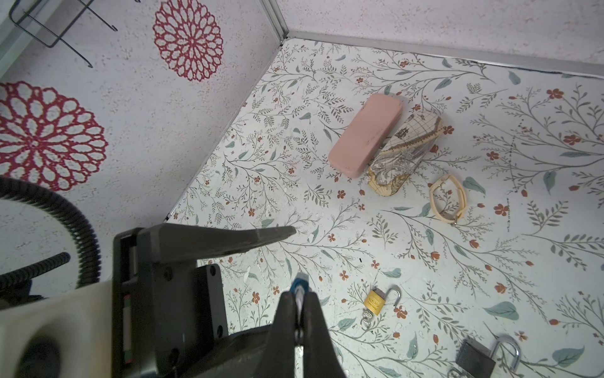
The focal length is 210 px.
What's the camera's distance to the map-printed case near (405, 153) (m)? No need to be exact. 0.35 m
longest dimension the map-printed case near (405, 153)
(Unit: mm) 164 mm
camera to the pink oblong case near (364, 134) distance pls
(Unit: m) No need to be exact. 0.40 m
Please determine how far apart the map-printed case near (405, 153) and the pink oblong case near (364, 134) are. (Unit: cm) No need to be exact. 8 cm
